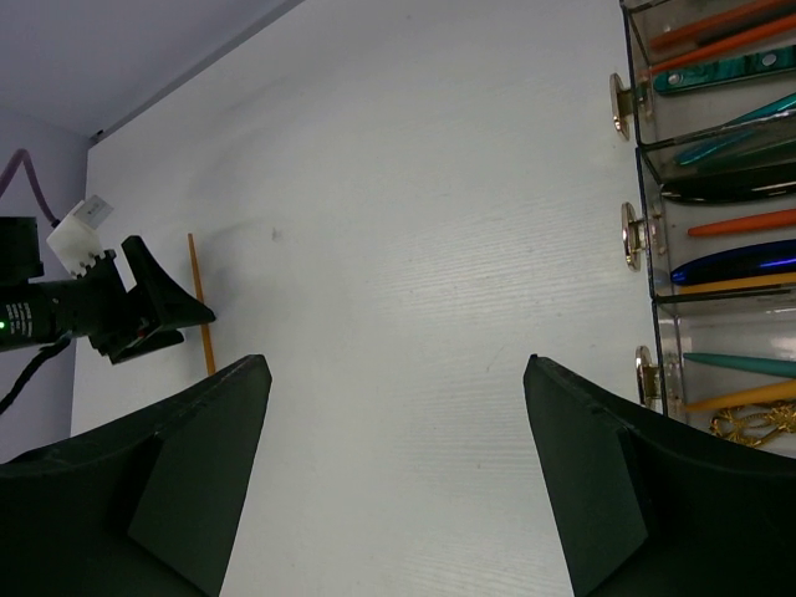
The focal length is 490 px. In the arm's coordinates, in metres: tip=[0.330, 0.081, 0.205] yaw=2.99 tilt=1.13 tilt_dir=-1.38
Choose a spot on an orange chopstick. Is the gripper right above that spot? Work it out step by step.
Orange chopstick: pixel (769, 30)
Where the gripper would land: (584, 371)
Gap right in the picture ≈ 0.114 m
Gap up in the picture ≈ 0.184 m
Picture right, in the arm's axes = (cos(yaw), sin(yaw)) = (cos(2.99), sin(2.99)) = (-0.989, 0.151)
Picture up, in the arm's axes = (-sin(yaw), cos(yaw)) = (-0.151, -0.989)
Move = gap right * picture right + gap up * picture up = 0.114 * (-0.989, 0.151) + 0.184 * (-0.151, -0.989) = (-0.141, -0.165) m
Goal = tip + move = (0.330, 0.081) + (-0.141, -0.165) = (0.189, -0.084) m
Length of the move = sqrt((-0.141)^2 + (-0.165)^2) = 0.217 m
Lined up (within 0.02 m)? 0.217 >= 0.02, so no
